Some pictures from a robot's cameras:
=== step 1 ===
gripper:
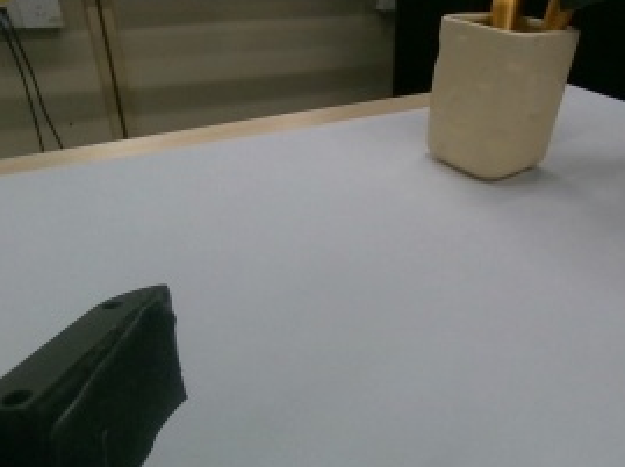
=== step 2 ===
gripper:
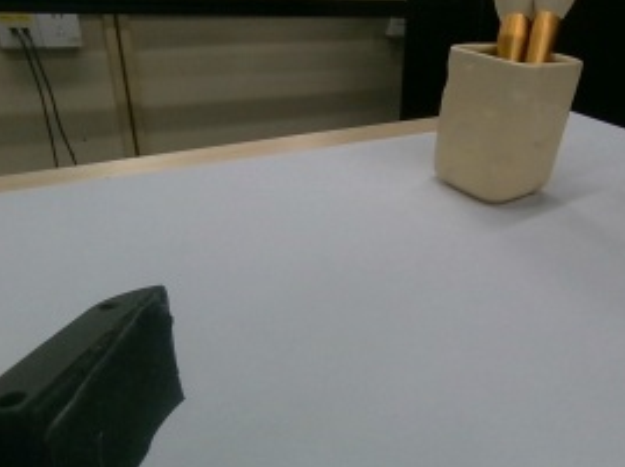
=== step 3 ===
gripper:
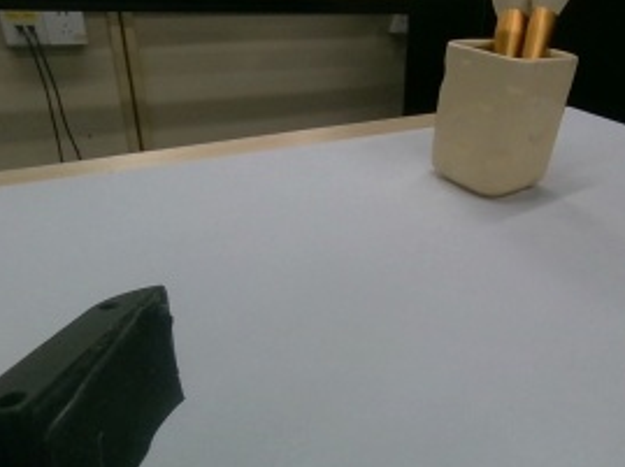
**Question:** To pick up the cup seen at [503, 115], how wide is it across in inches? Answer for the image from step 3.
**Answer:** 3.8

